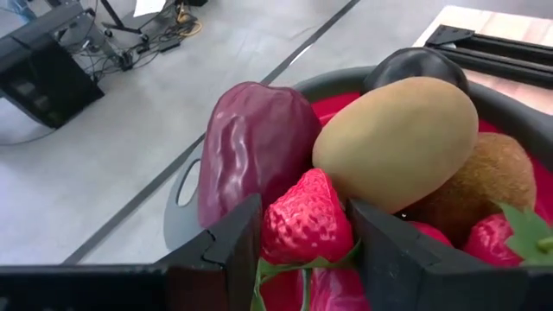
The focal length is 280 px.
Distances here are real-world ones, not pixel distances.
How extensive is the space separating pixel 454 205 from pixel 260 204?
0.295ft

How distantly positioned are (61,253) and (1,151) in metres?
1.308

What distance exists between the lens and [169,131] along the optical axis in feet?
6.108

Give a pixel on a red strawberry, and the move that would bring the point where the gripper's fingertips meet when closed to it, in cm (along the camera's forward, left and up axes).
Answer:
(304,215), offset (-1.7, 0.2, 0.0)

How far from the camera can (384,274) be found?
0.248ft

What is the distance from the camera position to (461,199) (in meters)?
0.124

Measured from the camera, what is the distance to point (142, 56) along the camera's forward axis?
2.525m

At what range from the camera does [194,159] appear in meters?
0.183

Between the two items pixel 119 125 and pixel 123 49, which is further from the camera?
pixel 123 49

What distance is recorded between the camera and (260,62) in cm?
208.2

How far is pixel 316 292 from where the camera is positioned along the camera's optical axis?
0.341 feet

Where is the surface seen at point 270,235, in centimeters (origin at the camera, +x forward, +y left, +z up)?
(9.4, 0.3, -2.6)

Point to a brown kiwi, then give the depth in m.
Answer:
[488, 176], 0.126 m

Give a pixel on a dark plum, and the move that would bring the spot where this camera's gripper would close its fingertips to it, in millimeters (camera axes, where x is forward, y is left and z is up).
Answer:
[415,63], offset (41, -64, 70)

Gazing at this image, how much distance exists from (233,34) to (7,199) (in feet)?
6.585

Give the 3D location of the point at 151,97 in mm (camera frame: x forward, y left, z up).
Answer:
(2131, 974, 465)

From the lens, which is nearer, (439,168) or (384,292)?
(384,292)

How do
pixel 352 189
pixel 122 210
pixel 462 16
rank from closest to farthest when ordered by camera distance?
pixel 352 189, pixel 462 16, pixel 122 210

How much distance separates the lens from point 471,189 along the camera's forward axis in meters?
0.124

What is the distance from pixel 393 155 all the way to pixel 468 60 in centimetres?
47.2
